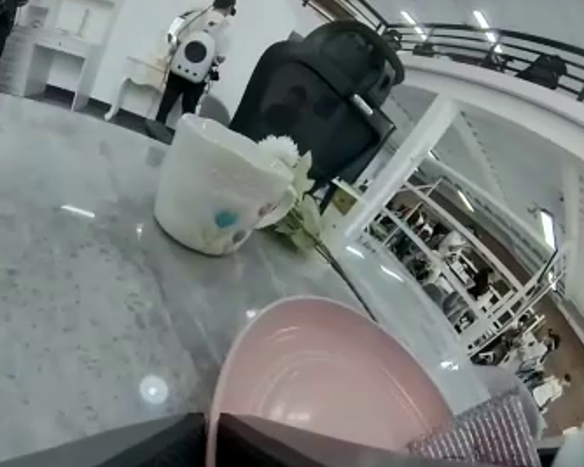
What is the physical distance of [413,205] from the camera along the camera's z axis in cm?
367.8

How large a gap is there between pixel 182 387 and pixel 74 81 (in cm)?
370.9

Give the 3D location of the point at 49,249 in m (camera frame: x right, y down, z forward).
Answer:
(-0.141, 0.003, 0.114)

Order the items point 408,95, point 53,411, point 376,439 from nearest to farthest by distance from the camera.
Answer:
point 53,411 < point 376,439 < point 408,95

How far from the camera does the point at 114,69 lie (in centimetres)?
241.5

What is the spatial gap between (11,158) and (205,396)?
25.8 cm

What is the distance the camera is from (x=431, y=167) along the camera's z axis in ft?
11.931

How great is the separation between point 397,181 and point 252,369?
139.99 inches

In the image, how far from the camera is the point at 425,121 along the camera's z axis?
317.6 centimetres

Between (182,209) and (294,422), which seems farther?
(182,209)

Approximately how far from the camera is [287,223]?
33.4 centimetres

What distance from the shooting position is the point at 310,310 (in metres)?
0.184

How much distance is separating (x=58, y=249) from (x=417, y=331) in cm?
49.9

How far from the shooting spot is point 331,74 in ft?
2.048

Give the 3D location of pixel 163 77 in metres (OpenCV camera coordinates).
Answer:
(-1.291, -1.808, 2.580)

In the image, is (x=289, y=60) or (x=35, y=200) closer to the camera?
(x=35, y=200)

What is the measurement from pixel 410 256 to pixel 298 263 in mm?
3584

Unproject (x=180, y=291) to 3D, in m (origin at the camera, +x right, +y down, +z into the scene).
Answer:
(-0.072, 0.037, 0.160)

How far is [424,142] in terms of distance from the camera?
317.7 cm

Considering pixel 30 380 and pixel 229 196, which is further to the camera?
pixel 229 196

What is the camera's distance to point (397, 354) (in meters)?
0.218

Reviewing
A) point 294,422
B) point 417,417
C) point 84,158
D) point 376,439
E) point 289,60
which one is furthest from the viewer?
point 289,60

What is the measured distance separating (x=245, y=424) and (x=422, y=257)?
3740 millimetres
